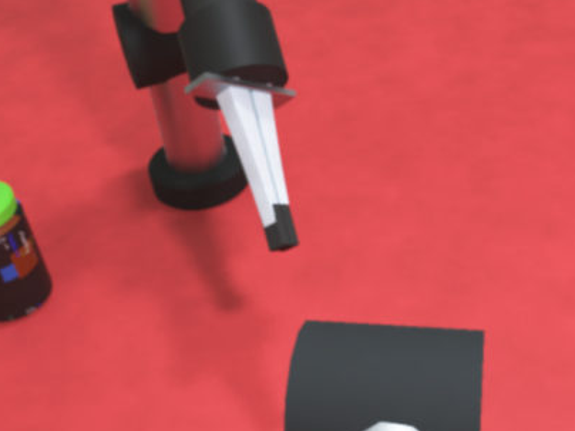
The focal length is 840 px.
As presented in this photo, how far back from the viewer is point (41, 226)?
93.5 cm

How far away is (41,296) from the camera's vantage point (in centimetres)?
82.2

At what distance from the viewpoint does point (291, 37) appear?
1230 mm

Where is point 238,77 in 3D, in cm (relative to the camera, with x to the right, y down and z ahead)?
(-3.5, -10.0, 62.1)

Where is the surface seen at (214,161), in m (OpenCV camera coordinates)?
(-0.079, -0.058, 0.919)

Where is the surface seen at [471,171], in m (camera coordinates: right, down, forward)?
(0.203, -0.049, 0.922)

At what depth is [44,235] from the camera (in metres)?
0.922

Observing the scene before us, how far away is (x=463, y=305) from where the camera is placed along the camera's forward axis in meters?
0.762

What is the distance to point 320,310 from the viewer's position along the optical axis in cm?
77.9

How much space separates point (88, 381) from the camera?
0.744 meters

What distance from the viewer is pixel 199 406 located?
70.7 cm

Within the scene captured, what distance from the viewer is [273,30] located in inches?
25.16
